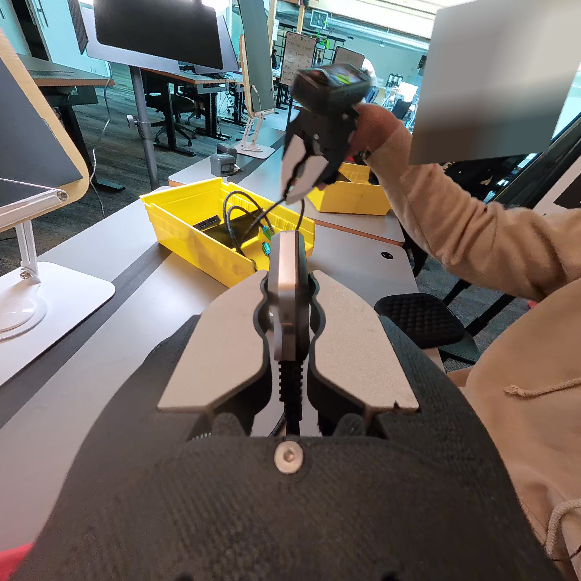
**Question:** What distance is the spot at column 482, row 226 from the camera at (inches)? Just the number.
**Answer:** 15.2

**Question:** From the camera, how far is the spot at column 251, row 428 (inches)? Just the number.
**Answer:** 11.7

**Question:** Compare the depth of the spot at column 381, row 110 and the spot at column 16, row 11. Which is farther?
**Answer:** spot at column 16, row 11

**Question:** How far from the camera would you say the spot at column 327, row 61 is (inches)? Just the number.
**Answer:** 193.2

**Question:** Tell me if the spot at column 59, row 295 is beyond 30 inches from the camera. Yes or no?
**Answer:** No

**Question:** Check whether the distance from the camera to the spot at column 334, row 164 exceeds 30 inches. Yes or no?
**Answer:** No

